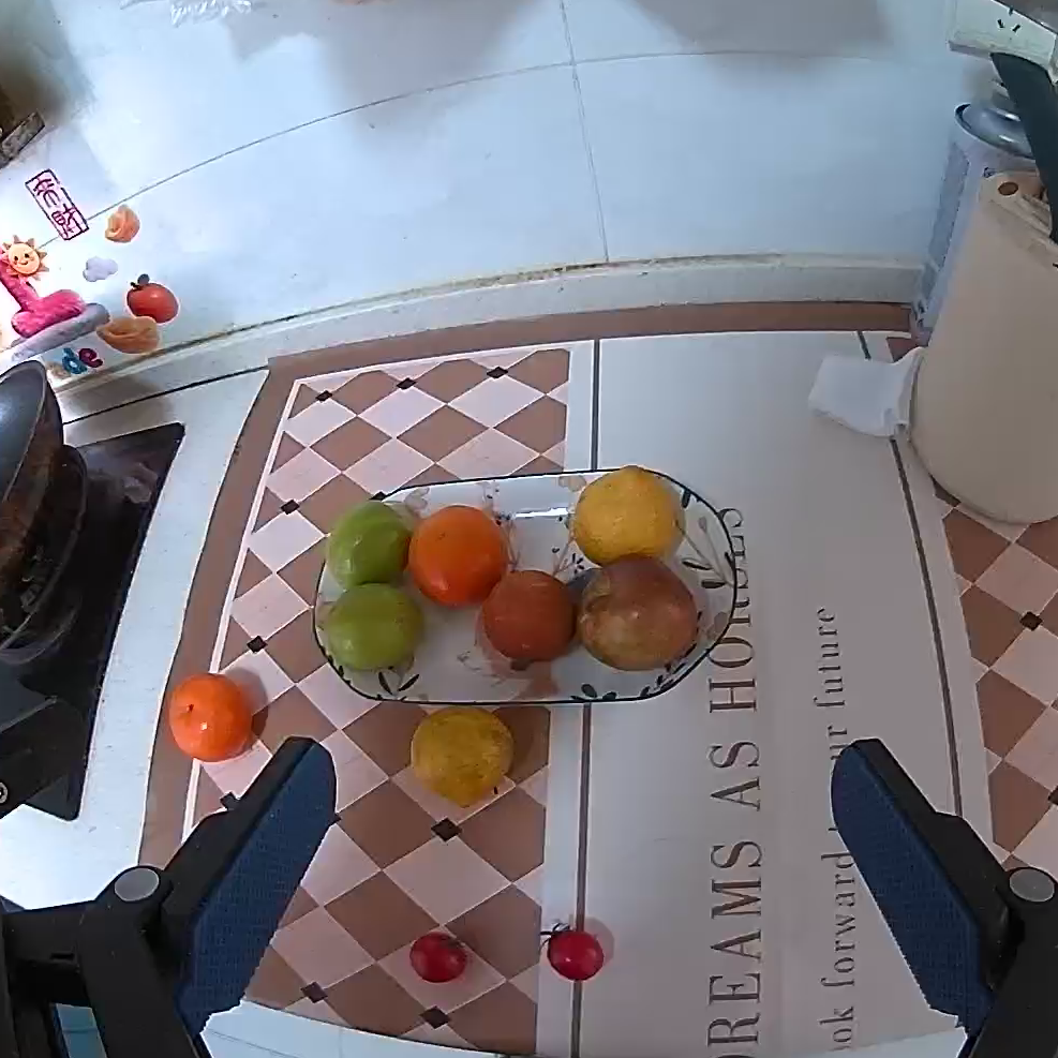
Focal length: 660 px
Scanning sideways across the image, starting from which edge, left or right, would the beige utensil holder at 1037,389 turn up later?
left
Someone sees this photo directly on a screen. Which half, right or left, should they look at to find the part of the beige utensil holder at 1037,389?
right
